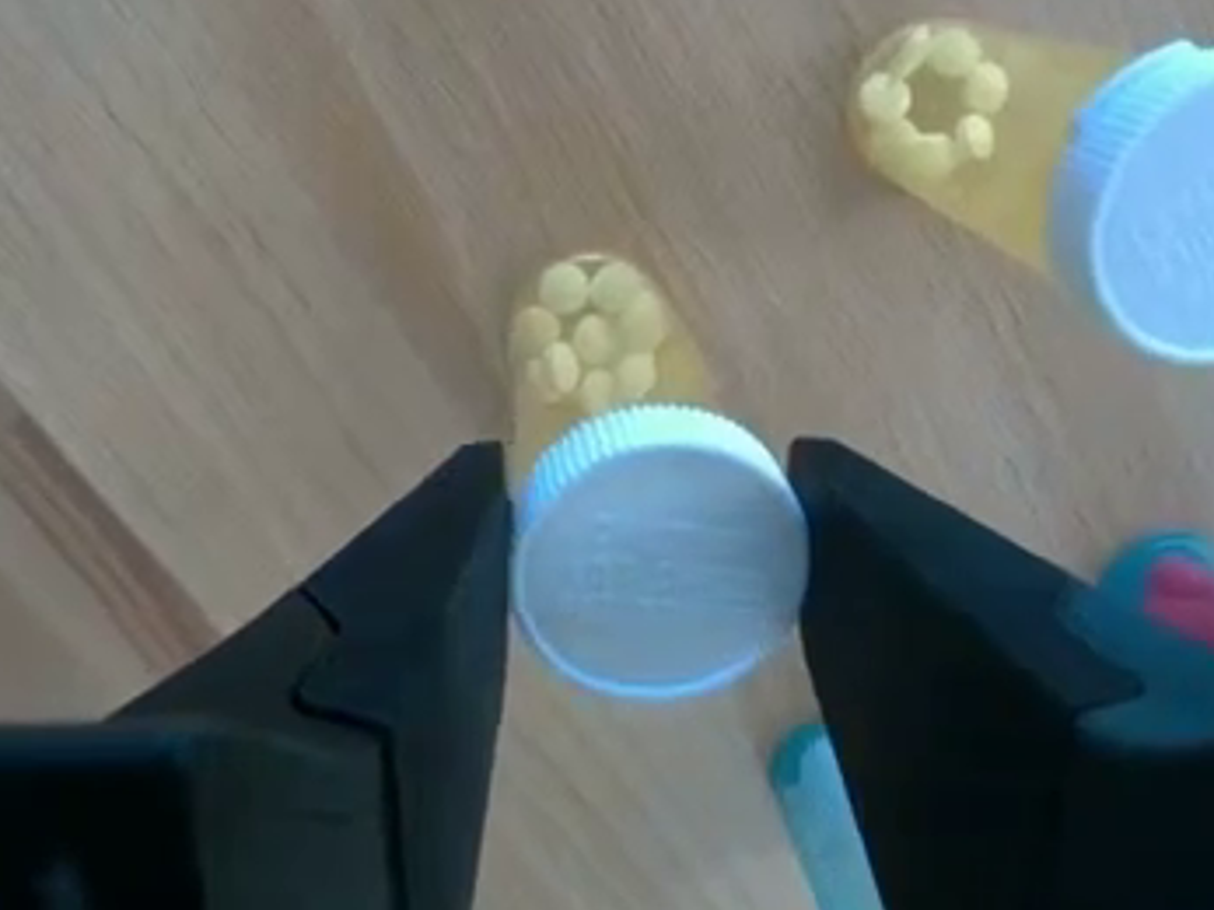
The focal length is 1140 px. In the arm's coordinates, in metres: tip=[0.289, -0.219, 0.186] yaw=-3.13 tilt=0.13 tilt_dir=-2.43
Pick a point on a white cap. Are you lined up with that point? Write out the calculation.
White cap: pixel (662, 530)
Where the gripper would land: (667, 484)
Gap right in the picture: about -0.003 m
Gap up in the picture: about 0.003 m
Picture right, in the arm's axes = (cos(yaw), sin(yaw)) = (cos(-3.13), sin(-3.13)) = (-1.000, -0.012)
Picture up, in the arm's axes = (-sin(yaw), cos(yaw)) = (0.012, -1.000)
Move = gap right * picture right + gap up * picture up = -0.003 * (-1.000, -0.012) + 0.003 * (0.012, -1.000) = (0.003, -0.003) m
Goal = tip + move = (0.289, -0.219) + (0.003, -0.003) = (0.292, -0.222) m
Length of the move = sqrt(0.003^2 + (-0.003)^2) = 0.004 m
Lined up (within 0.02 m)? 0.004 < 0.02, so yes
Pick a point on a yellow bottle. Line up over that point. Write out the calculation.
Yellow bottle: pixel (1170, 169)
Where the gripper would land: (667, 484)
Gap right in the picture: about 0.038 m
Gap up in the picture: about 0.033 m
Picture right, in the arm's axes = (cos(yaw), sin(yaw)) = (cos(-3.13), sin(-3.13)) = (-1.000, -0.012)
Picture up, in the arm's axes = (-sin(yaw), cos(yaw)) = (0.012, -1.000)
Move = gap right * picture right + gap up * picture up = 0.038 * (-1.000, -0.012) + 0.033 * (0.012, -1.000) = (-0.038, -0.033) m
Goal = tip + move = (0.289, -0.219) + (-0.038, -0.033) = (0.251, -0.252) m
Length of the move = sqrt((-0.038)^2 + (-0.033)^2) = 0.050 m
Lined up before the move (within 0.02 m)? 0.050 >= 0.02, so no
